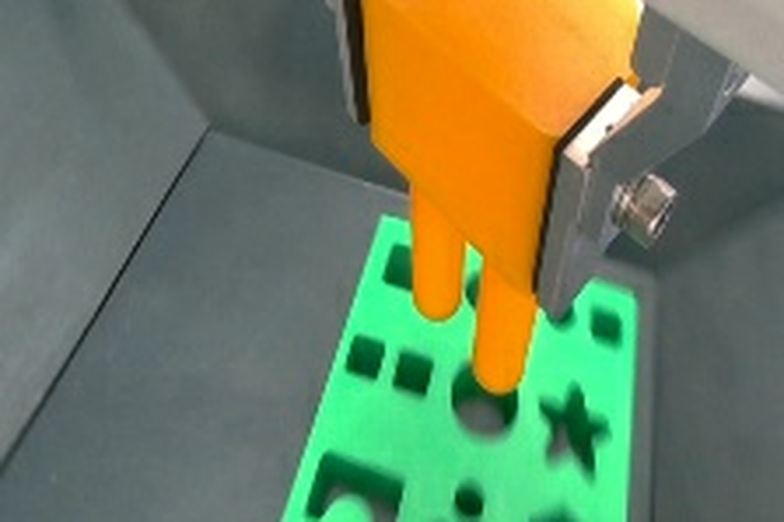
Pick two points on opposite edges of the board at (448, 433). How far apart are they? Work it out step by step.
Physical span ≈ 22.8 cm
Edge pixels: (325, 392), (627, 493)
Span in the image = √((627 - 325)² + (493 - 392)²) = 318 px
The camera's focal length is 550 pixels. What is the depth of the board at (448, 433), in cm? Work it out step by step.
Distance from the camera = focal length × physical span / span in the image = 550 × 22.8 / 318 = 39.4 cm
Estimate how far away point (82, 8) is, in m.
0.522
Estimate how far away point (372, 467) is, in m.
0.391
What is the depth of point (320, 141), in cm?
57.4
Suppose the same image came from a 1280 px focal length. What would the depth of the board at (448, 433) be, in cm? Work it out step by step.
Distance from the camera = focal length × physical span / span in the image = 1280 × 22.8 / 318 = 91.8 cm
